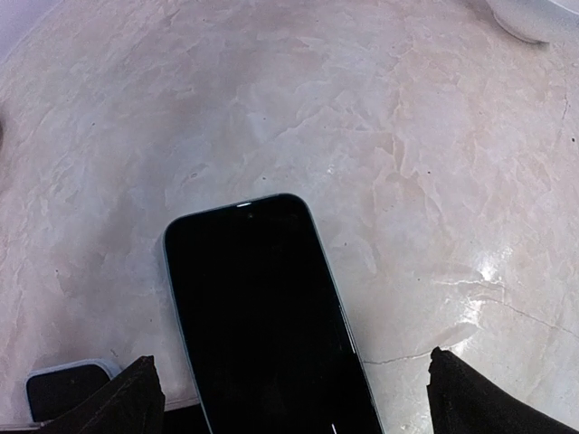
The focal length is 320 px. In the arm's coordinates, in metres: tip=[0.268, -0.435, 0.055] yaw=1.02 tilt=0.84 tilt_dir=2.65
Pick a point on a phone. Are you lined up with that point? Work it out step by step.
Phone: at (276, 366)
Going straight down, the gripper lands at: (299, 366)
Gap right in the image ~ -0.009 m
Gap up in the image ~ 0.000 m
Image right, in the arm's axes = (cos(yaw), sin(yaw)) = (cos(1.02), sin(1.02)) = (0.523, 0.852)
Image up, in the arm's axes = (-sin(yaw), cos(yaw)) = (-0.852, 0.523)
Move = gap right * image right + gap up * image up = -0.009 * (0.523, 0.852) + 0.000 * (-0.852, 0.523) = (-0.005, -0.008) m
Target = tip + move = (0.268, -0.435) + (-0.005, -0.008) = (0.263, -0.443) m
Distance to move = sqrt((-0.005)**2 + (-0.008)**2) = 0.009 m
Lined up (within 0.02 m)? 0.009 < 0.02, so yes
